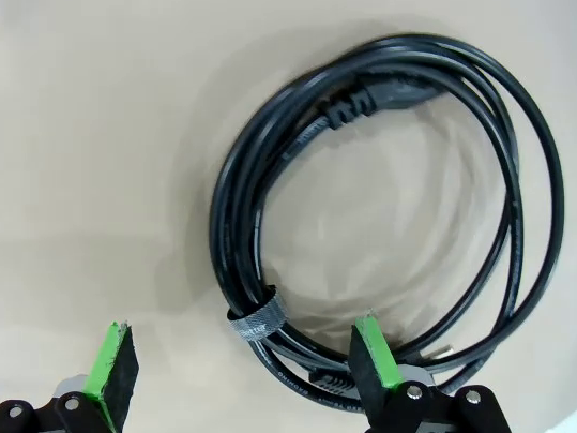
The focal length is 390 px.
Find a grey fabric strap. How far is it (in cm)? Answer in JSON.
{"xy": [257, 326], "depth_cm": 14.4}
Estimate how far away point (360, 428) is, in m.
0.202
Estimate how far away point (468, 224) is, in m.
0.165
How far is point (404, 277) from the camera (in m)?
0.169
